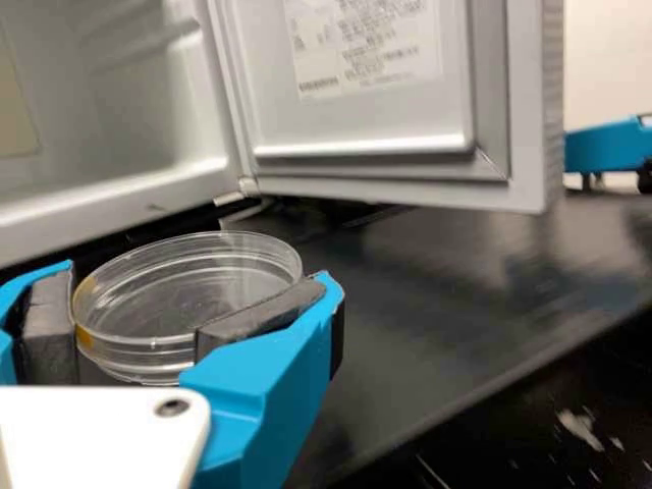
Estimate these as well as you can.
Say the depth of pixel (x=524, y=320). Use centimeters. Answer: About 22.2cm
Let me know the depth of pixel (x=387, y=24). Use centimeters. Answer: About 29.9cm
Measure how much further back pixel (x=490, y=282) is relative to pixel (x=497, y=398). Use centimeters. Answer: About 8.6cm
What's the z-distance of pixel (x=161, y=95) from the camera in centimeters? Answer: About 54.3cm
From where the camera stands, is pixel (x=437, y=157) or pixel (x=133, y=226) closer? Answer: Pixel (x=437, y=157)
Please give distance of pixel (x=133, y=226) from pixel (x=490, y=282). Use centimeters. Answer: About 32.1cm
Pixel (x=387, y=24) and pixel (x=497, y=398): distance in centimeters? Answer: About 23.6cm
